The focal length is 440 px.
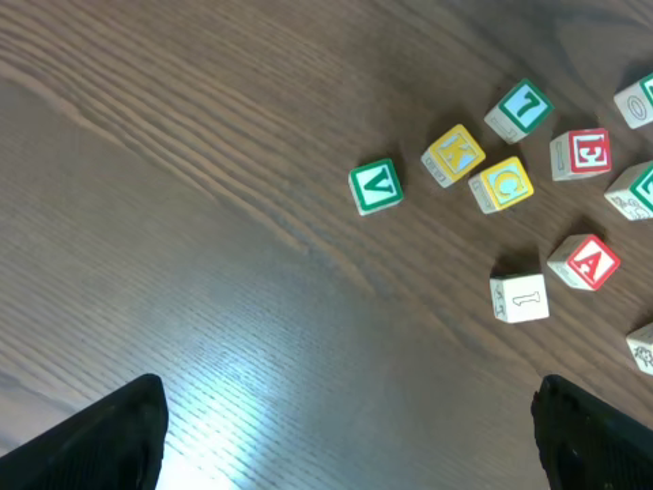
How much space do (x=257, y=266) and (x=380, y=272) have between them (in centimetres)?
9.2

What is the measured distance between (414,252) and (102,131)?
0.829 feet

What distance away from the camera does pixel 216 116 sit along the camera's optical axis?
338 millimetres

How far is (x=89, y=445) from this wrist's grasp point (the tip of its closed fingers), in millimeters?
48

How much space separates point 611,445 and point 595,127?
0.334 meters

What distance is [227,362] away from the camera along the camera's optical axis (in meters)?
0.333

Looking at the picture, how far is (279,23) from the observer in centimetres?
33.9

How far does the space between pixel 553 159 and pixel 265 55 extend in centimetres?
23.3

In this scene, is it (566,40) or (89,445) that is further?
(566,40)

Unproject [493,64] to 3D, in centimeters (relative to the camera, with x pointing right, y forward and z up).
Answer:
(12.9, 33.4, 13.9)

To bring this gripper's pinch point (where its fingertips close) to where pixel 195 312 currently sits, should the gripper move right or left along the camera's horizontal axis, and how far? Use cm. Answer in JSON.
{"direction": "left", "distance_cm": 10.1}

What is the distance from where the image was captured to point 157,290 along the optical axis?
1.101ft

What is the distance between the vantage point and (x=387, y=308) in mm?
331

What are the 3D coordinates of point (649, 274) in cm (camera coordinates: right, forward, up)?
(24.8, 32.6, -2.2)

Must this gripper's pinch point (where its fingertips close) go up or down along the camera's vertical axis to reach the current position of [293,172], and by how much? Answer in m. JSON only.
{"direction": "up", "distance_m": 0.089}

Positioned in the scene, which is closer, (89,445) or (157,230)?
(89,445)

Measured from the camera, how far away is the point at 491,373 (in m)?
0.327

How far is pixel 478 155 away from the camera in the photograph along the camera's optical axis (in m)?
0.302

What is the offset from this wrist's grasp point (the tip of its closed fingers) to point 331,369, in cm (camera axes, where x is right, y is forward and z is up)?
(0.1, 23.5, -5.9)

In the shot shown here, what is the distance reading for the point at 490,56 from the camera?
0.334 m

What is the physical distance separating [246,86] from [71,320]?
220 millimetres

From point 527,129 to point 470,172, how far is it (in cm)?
5.0

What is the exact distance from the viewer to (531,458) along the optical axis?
0.325 meters

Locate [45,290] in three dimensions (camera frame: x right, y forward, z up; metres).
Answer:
(-0.210, 0.338, -0.034)
